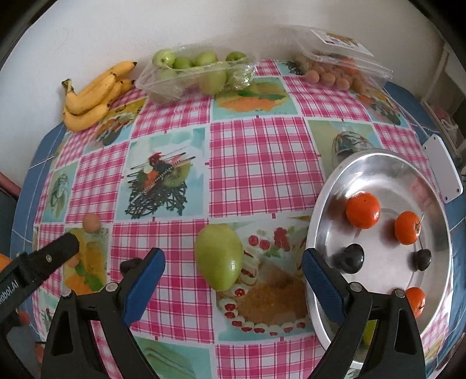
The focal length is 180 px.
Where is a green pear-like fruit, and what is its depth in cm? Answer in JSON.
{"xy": [217, 245], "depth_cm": 12.7}
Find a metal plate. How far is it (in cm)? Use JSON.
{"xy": [381, 173], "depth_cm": 15.4}
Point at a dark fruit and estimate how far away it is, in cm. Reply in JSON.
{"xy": [348, 261], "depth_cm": 12.5}
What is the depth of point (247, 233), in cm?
16.3
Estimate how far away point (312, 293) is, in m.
0.108
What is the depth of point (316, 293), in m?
0.083
